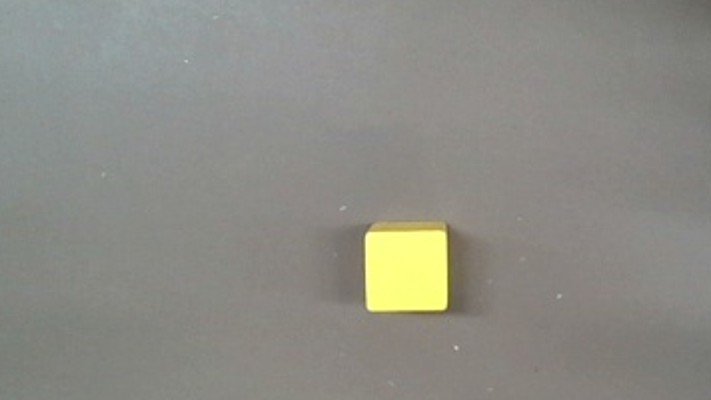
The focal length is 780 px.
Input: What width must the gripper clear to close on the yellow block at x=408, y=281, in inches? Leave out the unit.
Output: 1.9
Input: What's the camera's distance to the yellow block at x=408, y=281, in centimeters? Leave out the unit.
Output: 47.3
